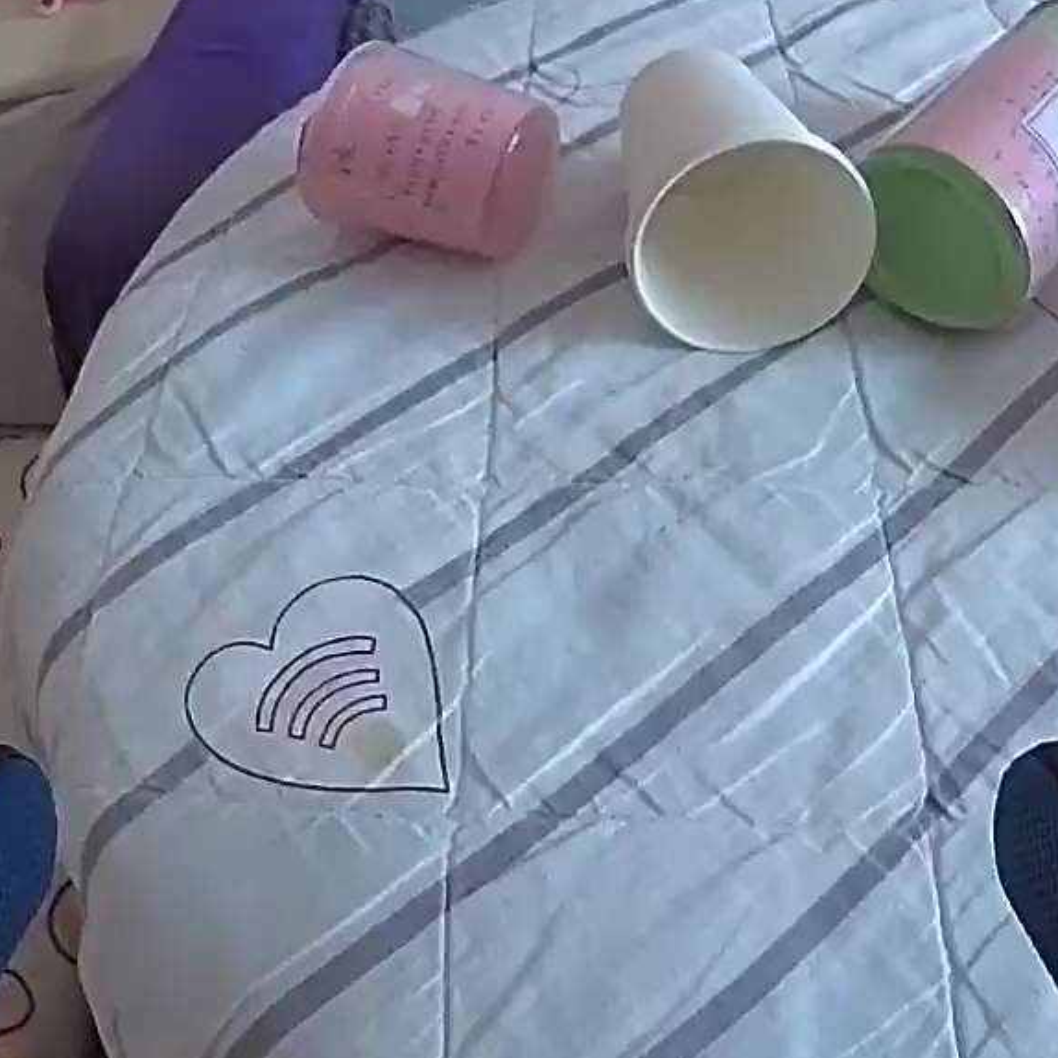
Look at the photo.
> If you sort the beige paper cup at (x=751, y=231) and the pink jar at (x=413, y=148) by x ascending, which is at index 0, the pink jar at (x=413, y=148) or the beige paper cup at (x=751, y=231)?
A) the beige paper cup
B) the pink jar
B
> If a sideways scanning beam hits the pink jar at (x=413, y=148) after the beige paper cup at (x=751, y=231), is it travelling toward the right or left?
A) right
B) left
B
